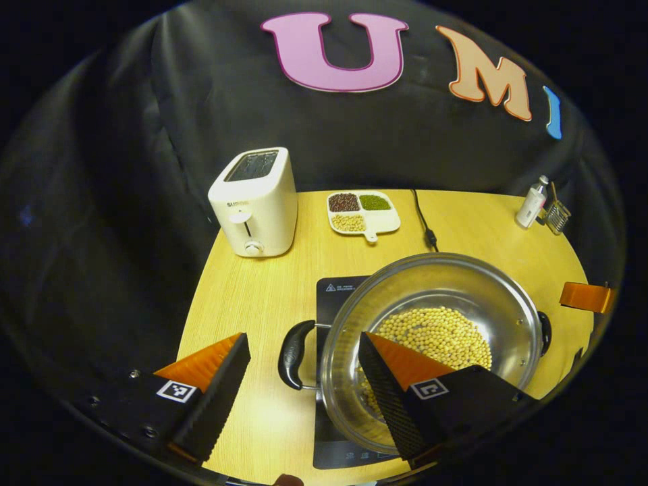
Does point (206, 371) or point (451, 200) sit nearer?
point (206, 371)

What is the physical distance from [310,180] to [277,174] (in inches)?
10.28

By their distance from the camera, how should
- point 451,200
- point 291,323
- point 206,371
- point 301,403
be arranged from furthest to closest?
point 451,200 → point 291,323 → point 301,403 → point 206,371

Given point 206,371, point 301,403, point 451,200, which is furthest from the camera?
point 451,200

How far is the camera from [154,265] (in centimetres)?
41.3

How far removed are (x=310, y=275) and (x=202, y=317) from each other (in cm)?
21.2

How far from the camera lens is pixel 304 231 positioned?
46.8 cm

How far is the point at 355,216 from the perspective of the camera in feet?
1.606

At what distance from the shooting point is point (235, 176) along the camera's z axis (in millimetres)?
355

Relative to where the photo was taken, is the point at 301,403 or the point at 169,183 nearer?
the point at 301,403

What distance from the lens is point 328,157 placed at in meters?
0.532

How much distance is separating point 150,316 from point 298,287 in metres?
0.387

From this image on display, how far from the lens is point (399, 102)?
393 millimetres

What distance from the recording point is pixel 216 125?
0.422 meters

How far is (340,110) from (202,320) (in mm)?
580

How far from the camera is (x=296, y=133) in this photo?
0.471 meters

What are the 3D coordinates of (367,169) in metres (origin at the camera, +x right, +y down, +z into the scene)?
(0.125, -0.232, 0.561)

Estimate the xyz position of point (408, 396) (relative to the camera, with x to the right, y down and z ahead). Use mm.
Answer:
(39, 74, 65)

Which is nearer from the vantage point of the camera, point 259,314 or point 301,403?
point 301,403

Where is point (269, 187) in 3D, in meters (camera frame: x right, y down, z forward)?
(-0.081, -0.096, 0.309)

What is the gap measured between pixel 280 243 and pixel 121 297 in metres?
0.383

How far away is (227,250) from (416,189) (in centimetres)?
56.7

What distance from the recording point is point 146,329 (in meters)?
0.341
